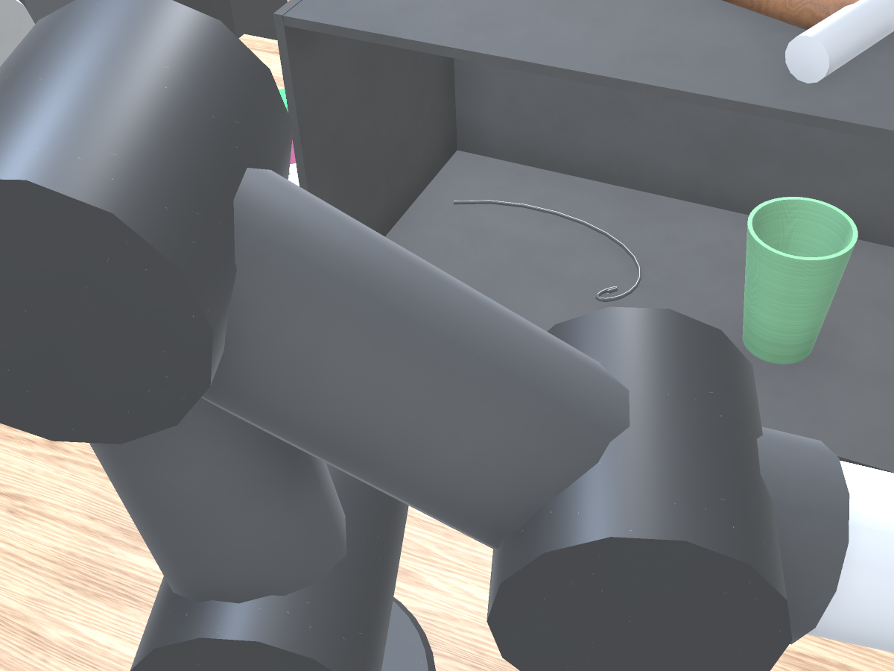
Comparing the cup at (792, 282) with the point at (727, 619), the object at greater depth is the cup at (792, 282).
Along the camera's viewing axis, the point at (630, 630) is 0.399 meters out.
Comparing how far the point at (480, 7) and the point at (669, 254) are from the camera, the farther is the point at (669, 254).
